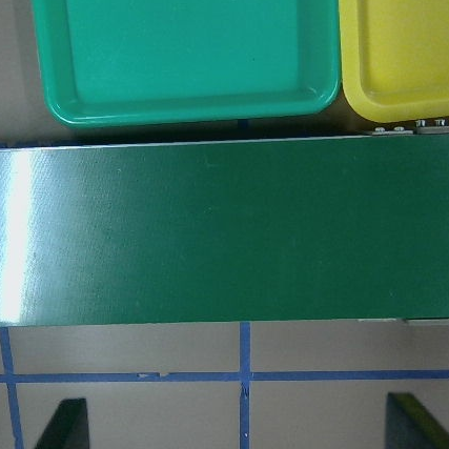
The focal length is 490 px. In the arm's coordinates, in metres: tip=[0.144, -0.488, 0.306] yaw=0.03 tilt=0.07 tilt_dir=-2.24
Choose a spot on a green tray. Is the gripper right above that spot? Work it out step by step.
Green tray: pixel (138, 50)
Going straight down, the gripper lands at: (226, 251)
Offset right in the picture ~ -0.076 m
Offset up in the picture ~ 0.168 m
Picture right, in the arm's axes = (cos(yaw), sin(yaw)) = (cos(0.03), sin(0.03)) = (1.000, 0.030)
Picture up, in the arm's axes = (-sin(yaw), cos(yaw)) = (-0.030, 1.000)
Move = offset right * picture right + offset up * picture up = -0.076 * (1.000, 0.030) + 0.168 * (-0.030, 1.000) = (-0.081, 0.166) m
New position = tip + move = (0.144, -0.488) + (-0.081, 0.166) = (0.063, -0.322) m
Distance to move = sqrt((-0.081)**2 + 0.166**2) = 0.185 m
Lined up (within 0.02 m)? 0.185 >= 0.02, so no
